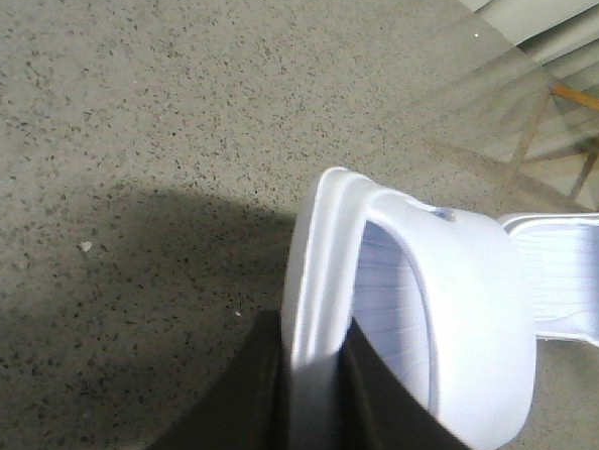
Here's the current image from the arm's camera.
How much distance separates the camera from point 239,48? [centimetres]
Approx. 30.5 centimetres

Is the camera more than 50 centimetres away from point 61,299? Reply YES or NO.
NO

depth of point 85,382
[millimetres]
Approx. 188 millimetres

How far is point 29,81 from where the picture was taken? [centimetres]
Approx. 20.5 centimetres

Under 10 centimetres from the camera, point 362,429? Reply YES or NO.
YES

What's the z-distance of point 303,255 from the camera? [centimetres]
Approx. 10.7 centimetres

